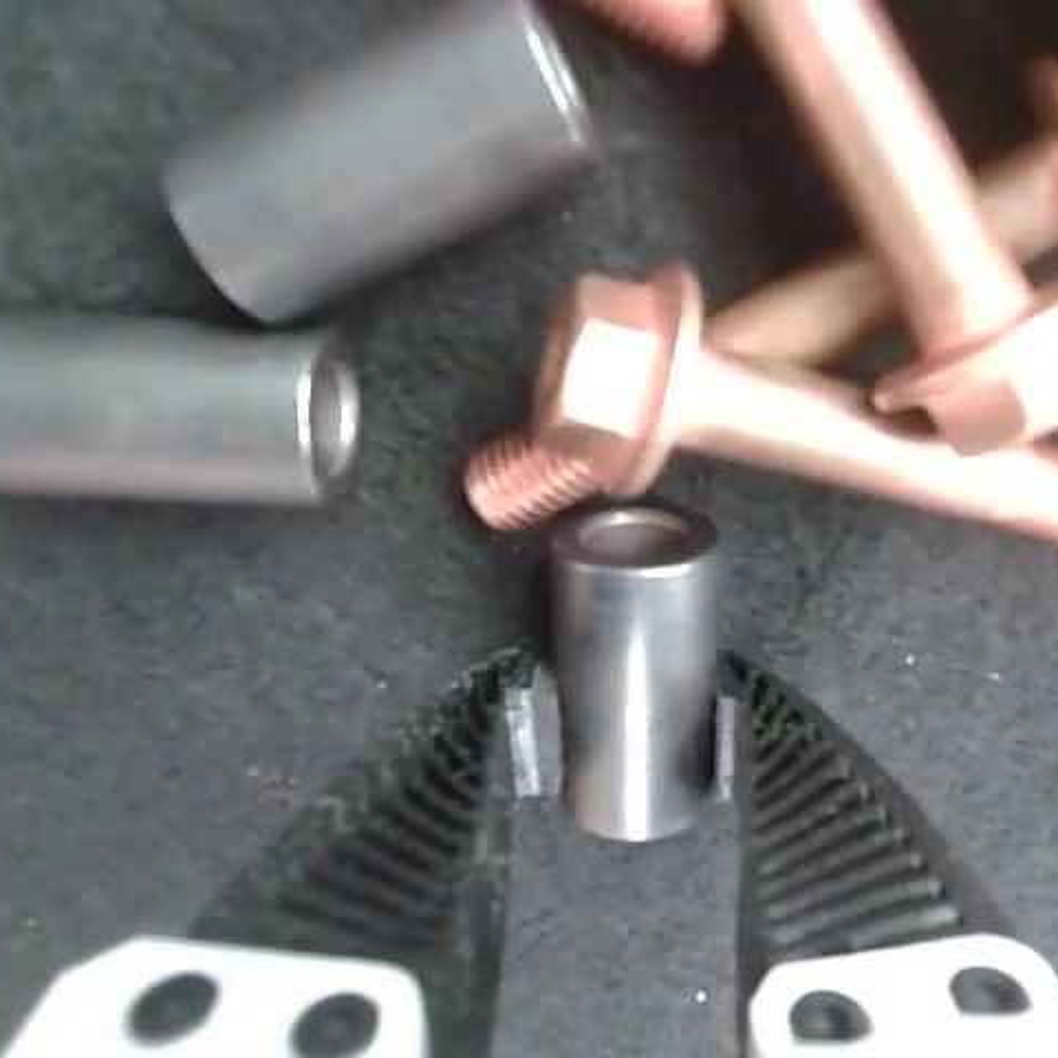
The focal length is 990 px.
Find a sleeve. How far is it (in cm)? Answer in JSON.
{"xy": [635, 629], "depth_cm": 10.6}
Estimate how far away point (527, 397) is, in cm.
10.8
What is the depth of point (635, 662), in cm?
10.8
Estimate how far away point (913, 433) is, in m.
0.098
